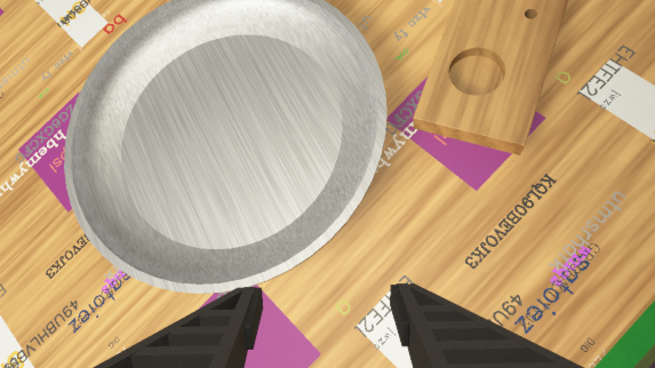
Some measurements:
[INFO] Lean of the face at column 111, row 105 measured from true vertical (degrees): 64
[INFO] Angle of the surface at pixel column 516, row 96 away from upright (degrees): 90
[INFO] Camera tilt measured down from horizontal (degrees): 68
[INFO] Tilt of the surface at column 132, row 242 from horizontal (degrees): 28
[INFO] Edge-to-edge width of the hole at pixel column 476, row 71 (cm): 3
